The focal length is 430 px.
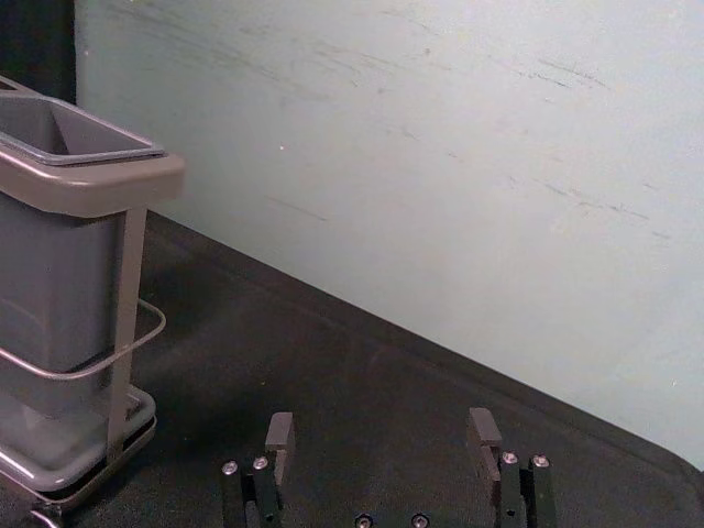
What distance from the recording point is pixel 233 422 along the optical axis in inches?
10.89

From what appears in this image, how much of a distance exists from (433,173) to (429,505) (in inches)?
19.25

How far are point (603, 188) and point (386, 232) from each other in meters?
0.317

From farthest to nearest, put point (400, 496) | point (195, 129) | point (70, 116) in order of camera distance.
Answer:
point (195, 129), point (400, 496), point (70, 116)

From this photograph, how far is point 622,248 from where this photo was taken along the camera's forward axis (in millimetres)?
607

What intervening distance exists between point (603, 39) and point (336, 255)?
48.6 cm

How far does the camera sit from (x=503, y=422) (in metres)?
0.350

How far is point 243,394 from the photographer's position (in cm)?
29.9

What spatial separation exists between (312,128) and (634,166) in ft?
1.511

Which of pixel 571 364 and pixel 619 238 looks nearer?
pixel 619 238

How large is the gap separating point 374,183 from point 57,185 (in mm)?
586

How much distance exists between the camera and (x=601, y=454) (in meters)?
0.352

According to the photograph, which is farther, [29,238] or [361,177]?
[361,177]

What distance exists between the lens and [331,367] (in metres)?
0.346

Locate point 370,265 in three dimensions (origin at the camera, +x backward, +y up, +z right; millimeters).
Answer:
(-745, -1, 32)

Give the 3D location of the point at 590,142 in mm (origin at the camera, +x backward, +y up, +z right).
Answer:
(-573, 164, 318)

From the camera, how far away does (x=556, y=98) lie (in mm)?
569

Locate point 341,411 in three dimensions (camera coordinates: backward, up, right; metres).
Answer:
(-0.312, -0.106, -0.007)

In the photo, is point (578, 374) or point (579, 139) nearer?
point (579, 139)

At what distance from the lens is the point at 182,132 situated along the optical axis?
0.769 metres

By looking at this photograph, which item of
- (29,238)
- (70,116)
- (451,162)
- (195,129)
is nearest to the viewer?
(29,238)

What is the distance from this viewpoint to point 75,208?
0.132 meters

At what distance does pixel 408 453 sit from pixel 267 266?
22.8cm
